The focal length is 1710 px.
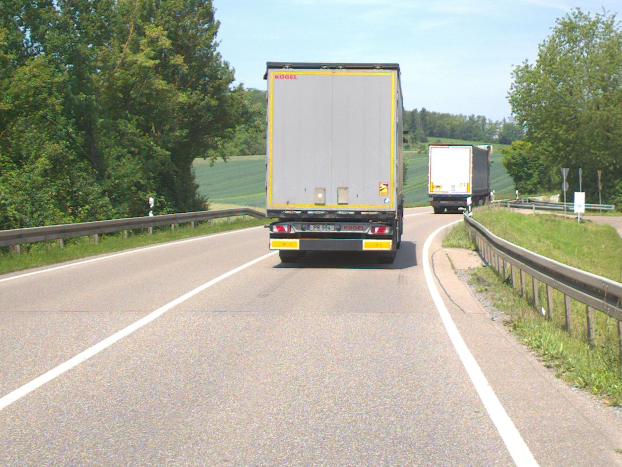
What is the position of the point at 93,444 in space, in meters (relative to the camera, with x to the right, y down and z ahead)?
(-1.32, 1.27, 10.38)

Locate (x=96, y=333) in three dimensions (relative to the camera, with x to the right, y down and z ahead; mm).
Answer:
(-2296, 1062, 18341)

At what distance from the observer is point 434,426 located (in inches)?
440

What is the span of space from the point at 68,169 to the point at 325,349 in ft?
130

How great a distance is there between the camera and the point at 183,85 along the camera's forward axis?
64.9m

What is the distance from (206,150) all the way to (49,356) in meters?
55.5

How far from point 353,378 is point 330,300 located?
31.7 feet

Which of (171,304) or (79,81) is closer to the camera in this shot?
(171,304)

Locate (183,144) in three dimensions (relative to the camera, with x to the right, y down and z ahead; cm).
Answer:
(-512, -353, 6863)

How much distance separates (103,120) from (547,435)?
49003 mm

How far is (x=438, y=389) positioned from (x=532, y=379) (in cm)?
121

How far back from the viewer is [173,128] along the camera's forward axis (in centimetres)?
6907

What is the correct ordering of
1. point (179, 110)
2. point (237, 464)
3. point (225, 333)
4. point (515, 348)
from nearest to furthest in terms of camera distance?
1. point (237, 464)
2. point (515, 348)
3. point (225, 333)
4. point (179, 110)

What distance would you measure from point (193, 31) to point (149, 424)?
56.9 metres

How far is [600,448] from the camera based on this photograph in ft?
33.8

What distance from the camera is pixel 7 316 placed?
20.5 metres

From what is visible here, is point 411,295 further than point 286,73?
No

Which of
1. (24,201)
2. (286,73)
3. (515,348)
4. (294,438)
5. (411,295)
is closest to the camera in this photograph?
(294,438)

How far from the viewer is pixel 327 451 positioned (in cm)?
1011

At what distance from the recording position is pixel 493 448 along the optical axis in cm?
1020

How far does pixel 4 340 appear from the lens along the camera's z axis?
1738 cm

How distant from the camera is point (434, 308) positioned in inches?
873

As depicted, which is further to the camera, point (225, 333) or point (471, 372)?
point (225, 333)
